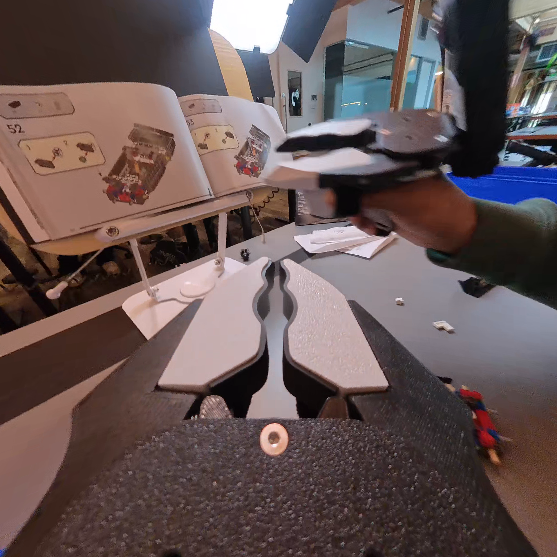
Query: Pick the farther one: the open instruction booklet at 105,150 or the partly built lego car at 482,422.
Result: The open instruction booklet lies farther out.
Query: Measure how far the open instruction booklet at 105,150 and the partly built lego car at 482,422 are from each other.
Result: Straight line: 43.8 cm.
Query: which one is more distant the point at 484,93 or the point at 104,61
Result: The point at 104,61, it's more distant.
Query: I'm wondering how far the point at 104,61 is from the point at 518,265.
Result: It comes to 45.2 cm.
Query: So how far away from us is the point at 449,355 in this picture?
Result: It's 27.5 cm away.
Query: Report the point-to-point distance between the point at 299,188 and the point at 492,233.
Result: roughly 16.8 cm
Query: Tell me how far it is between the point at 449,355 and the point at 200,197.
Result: Just about 35.9 cm.
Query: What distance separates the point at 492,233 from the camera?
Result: Looks like 19.8 cm.
